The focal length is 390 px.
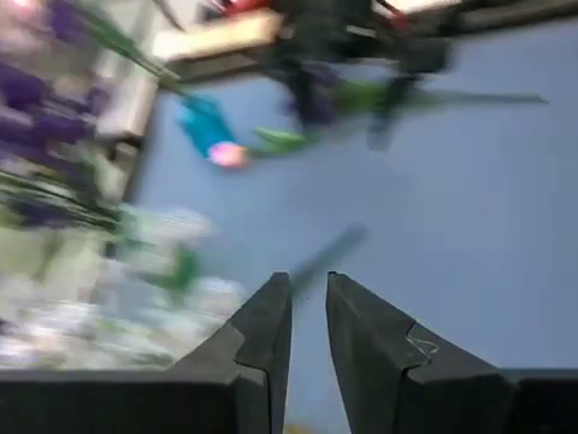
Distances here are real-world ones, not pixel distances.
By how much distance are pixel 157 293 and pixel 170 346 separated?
7.9 cm

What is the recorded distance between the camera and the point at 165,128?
2.221 ft

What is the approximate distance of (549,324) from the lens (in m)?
0.392

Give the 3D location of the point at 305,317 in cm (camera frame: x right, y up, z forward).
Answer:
(1.8, -11.7, 45.4)

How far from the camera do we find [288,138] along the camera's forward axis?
0.585 meters

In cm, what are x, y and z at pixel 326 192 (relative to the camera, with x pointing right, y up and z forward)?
(5.1, 3.3, 53.3)

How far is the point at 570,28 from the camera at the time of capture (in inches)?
22.49

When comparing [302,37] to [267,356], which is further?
[302,37]

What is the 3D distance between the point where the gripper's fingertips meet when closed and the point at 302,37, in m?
0.260

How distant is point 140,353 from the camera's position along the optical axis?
0.480 m

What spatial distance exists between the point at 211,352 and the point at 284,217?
46.6cm

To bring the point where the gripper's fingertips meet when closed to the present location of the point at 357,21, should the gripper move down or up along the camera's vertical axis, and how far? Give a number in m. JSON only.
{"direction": "up", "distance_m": 0.177}

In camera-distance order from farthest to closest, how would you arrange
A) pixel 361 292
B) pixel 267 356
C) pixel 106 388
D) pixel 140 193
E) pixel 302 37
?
pixel 140 193 > pixel 302 37 > pixel 361 292 > pixel 267 356 > pixel 106 388

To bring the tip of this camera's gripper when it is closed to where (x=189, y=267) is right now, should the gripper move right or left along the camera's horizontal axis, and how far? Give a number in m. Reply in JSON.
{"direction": "left", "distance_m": 0.137}

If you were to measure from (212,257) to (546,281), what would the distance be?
0.388 m

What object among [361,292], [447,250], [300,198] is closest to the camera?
[361,292]

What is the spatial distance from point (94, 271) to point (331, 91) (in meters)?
0.438

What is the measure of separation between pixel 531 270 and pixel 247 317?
17.17 inches

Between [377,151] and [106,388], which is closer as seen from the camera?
[106,388]

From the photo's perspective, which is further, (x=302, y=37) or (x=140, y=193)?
(x=140, y=193)

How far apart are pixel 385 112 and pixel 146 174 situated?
41.9cm

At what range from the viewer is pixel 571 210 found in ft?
1.452

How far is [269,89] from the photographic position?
0.660 metres

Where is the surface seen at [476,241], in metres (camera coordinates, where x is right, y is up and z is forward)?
(0.212, -0.028, 0.450)

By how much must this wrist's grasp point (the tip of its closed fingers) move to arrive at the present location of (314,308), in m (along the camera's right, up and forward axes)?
(0.024, -0.086, 0.347)

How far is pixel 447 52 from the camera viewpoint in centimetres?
31.3

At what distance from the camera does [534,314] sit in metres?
0.400
